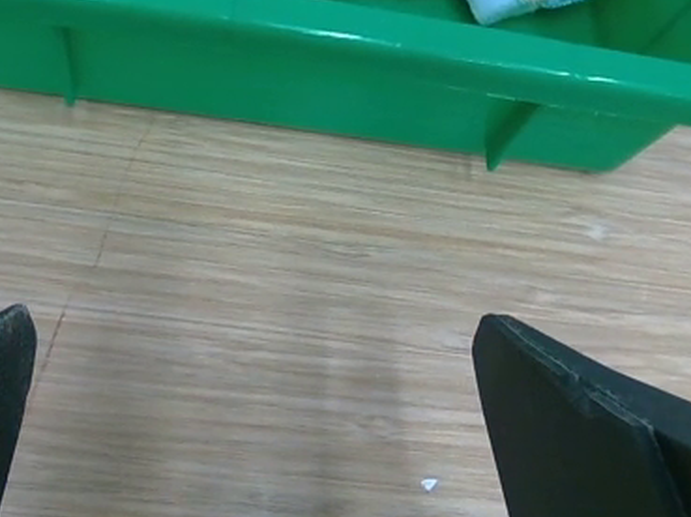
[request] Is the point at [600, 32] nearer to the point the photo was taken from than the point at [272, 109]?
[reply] No
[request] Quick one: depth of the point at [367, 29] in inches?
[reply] 6.5 inches
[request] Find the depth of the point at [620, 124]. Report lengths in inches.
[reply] 8.1 inches
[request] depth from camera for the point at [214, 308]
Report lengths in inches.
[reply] 7.8 inches
